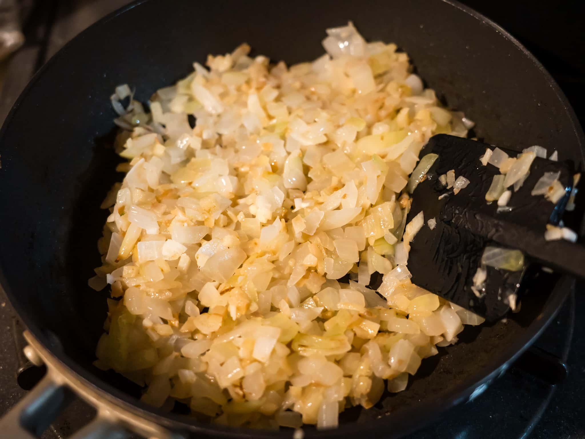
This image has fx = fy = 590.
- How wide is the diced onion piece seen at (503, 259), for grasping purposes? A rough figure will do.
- 1 centimeter.
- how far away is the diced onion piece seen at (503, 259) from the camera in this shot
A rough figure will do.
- 27 centimeters.
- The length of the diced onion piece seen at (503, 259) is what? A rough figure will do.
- 2 centimeters.
